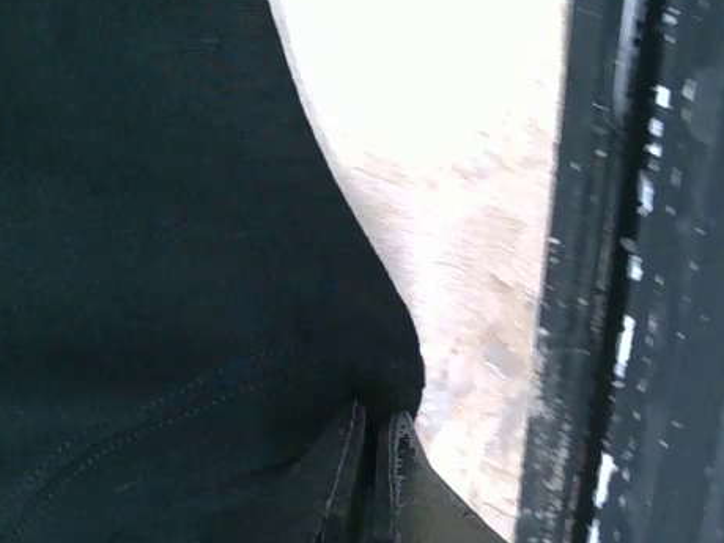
Not the pixel distance, the real one: how far is the spot at column 151, row 343 from the spot at column 699, row 38? Report lengths in centimeters.
15.7 centimeters
Not the pixel distance, the real one: how far is the spot at column 517, row 235 from the spot at column 414, row 246? Report lengths in centimeters.
2.9 centimeters
Not the pixel distance, the real one: how far is the spot at column 581, row 375 from the spot at column 332, row 449? Report lengths in centimeters.
11.0 centimeters
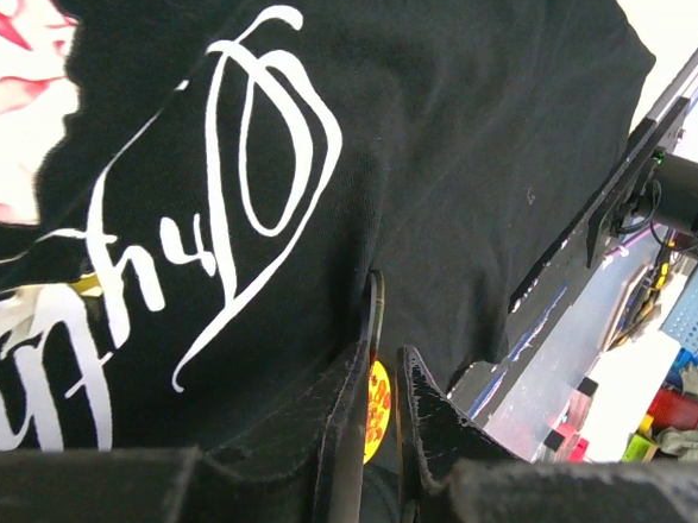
Not the pixel distance, the real one: how far is the spot at column 432, row 187 from the spot at column 105, row 253? Report lengths in centimeters.
11.1 centimeters
Not the pixel distance, the real one: how far is the spot at column 351, row 199 from the spot at column 284, row 60? Report lengths in centimeters.
4.7 centimeters
Not the pixel distance, the real one: how far is the spot at column 427, row 449 from the spot at column 687, row 181? Report lengths in centimeters.
45.4 centimeters
